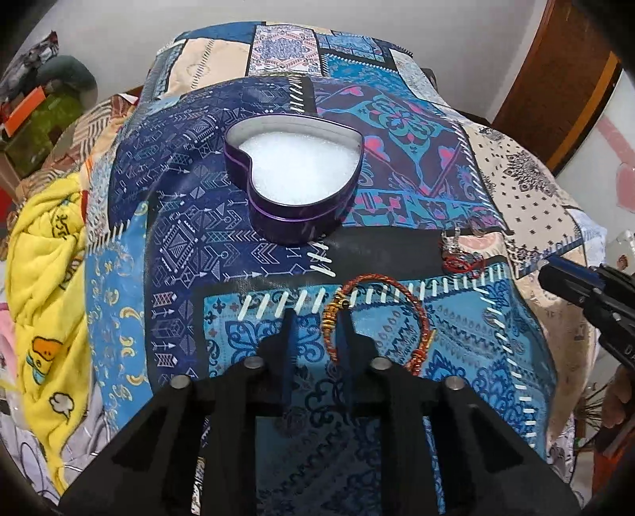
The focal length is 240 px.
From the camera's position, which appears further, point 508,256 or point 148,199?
point 508,256

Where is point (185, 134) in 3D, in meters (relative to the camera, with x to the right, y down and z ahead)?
(-0.112, -0.103, 0.166)

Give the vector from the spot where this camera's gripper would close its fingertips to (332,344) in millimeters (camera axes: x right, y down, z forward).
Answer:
(7, 9, -17)

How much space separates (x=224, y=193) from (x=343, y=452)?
0.573 feet

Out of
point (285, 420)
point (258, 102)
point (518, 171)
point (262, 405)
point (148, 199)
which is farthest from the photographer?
point (518, 171)

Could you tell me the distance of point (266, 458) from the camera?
0.09m

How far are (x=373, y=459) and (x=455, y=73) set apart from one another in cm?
205.5

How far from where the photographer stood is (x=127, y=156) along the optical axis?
167mm

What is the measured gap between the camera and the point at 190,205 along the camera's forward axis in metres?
0.15

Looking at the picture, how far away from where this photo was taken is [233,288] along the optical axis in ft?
0.42

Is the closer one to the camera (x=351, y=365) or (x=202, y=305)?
(x=351, y=365)

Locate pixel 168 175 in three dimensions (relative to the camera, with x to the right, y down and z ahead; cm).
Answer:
(-11.3, -6.1, 15.2)

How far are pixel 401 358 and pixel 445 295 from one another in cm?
5.7

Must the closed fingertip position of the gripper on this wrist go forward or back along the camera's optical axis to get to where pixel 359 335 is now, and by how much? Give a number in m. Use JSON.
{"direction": "back", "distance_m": 0.036}

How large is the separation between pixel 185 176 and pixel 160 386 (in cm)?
14.9

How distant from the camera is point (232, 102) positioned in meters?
0.19

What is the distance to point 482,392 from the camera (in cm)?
10.3

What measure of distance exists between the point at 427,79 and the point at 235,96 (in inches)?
25.89

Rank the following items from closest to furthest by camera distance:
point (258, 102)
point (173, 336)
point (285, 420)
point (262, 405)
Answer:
point (262, 405), point (285, 420), point (173, 336), point (258, 102)

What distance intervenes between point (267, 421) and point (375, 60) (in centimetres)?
75.5

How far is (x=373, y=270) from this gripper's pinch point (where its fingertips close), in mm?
45

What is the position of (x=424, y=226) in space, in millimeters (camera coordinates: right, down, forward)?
(83, -23, 177)

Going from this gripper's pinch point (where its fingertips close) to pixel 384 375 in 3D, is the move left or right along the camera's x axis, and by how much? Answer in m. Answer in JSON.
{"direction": "right", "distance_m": 0.022}

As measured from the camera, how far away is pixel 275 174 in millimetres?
147

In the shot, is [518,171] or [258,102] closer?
[258,102]

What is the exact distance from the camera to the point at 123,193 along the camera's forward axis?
0.521ft

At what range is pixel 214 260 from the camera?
0.13m
